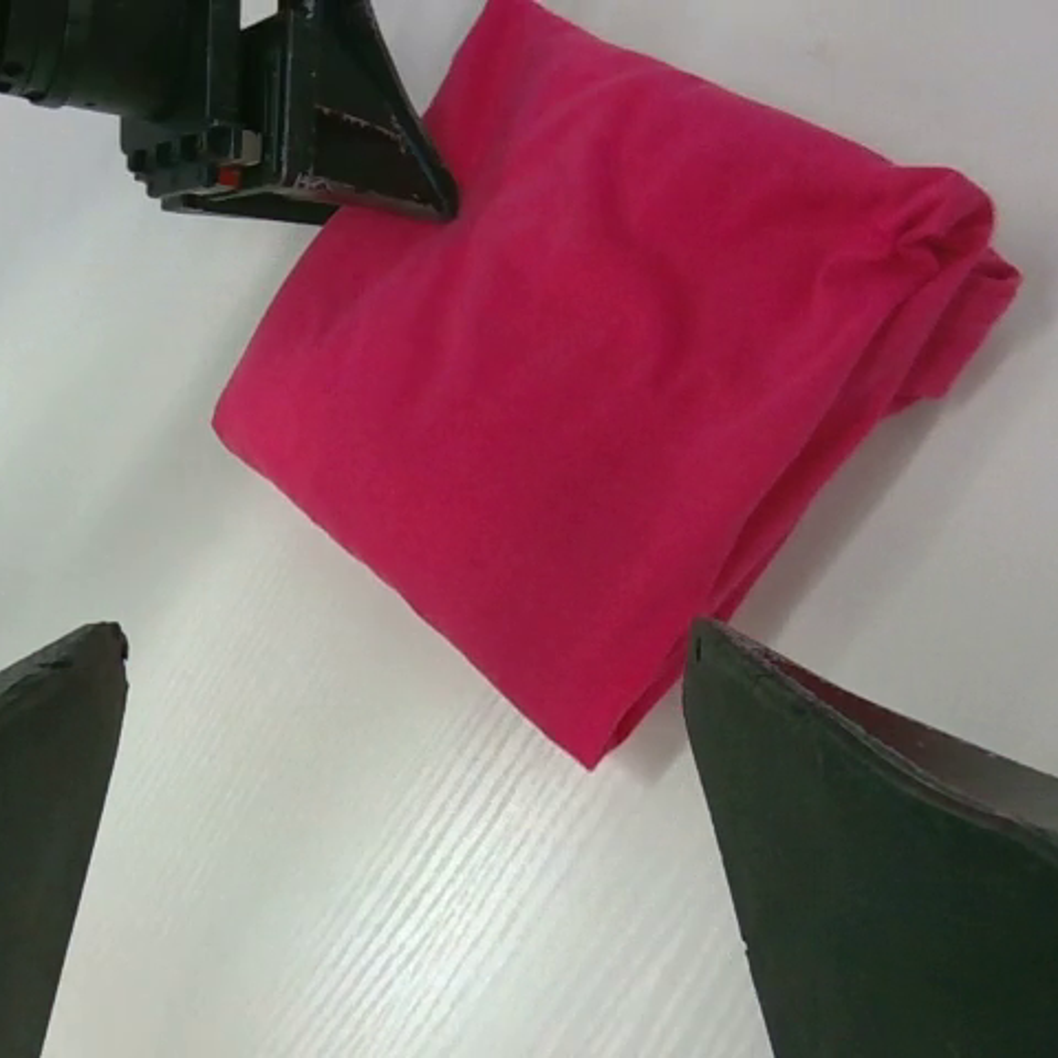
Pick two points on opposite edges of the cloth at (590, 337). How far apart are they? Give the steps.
Actual span: about 19.0 cm
Opposite edges: (377, 573), (788, 118)
Apparent span = sqrt((788 - 377)^2 + (573 - 118)^2) = 613 px
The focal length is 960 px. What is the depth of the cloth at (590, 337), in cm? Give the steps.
Distance = focal length * actual span / apparent span = 960 * 19.0 / 613 = 29.8 cm
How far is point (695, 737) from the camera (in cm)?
14.5
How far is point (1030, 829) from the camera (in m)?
0.069
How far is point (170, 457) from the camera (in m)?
0.412
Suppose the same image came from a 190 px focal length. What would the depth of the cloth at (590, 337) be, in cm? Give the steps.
Distance = focal length * actual span / apparent span = 190 * 19.0 / 613 = 5.9 cm
